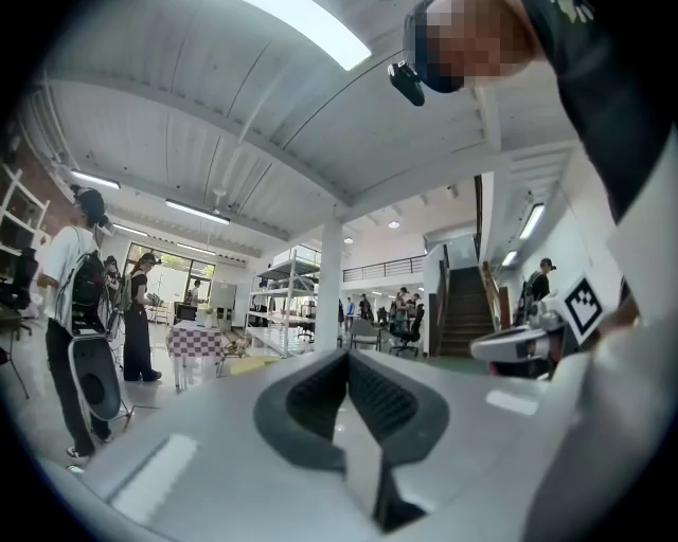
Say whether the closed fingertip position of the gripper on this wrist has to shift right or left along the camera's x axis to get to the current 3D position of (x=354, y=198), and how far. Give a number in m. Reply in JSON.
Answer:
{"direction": "right", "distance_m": 0.174}

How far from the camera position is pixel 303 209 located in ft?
8.955

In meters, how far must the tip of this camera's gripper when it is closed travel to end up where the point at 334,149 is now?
2.044

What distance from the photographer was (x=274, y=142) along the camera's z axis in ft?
4.685

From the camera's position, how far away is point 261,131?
1275 millimetres

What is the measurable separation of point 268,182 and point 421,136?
207.8 cm

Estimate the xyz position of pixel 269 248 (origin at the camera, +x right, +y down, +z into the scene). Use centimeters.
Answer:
(-214.5, -65.2, 443.2)

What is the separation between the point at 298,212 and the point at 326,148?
145.8 centimetres

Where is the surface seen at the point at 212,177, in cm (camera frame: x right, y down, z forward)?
(-195.4, -140.2, 179.8)

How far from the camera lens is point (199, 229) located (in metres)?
3.245

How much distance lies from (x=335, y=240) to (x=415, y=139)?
1.758 metres

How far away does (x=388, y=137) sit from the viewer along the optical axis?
4.480 feet

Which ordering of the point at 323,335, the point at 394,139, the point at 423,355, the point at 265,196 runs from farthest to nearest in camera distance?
the point at 423,355
the point at 265,196
the point at 323,335
the point at 394,139

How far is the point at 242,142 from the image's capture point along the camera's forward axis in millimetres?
1179

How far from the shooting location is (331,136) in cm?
139.4

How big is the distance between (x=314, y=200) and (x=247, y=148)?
4.379 feet

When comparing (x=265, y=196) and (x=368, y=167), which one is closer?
(x=368, y=167)

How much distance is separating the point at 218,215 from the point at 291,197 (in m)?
1.328

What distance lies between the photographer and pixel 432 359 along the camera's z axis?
2585 mm

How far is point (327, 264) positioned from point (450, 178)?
194.6 centimetres

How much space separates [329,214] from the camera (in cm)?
263.4

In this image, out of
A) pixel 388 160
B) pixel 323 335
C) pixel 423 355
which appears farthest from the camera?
pixel 423 355

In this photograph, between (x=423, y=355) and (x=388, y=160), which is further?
(x=423, y=355)

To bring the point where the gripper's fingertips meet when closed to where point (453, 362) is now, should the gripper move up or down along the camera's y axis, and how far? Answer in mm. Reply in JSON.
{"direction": "down", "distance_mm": 1635}

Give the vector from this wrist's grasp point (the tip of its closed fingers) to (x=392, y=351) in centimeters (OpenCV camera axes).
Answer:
(109.8, 175.9, 310.9)

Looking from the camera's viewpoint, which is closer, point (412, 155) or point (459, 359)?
point (412, 155)

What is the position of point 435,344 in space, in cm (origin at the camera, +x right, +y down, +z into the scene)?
(185.5, 148.0, 273.9)
